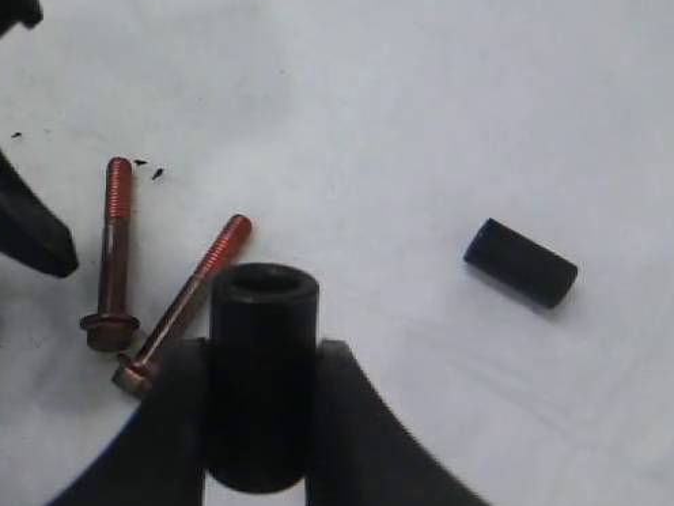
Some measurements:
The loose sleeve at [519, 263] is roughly 1.8 cm across.
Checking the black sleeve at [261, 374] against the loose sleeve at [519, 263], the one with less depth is the black sleeve.
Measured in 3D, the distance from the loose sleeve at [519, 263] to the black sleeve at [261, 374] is 15.5 cm.
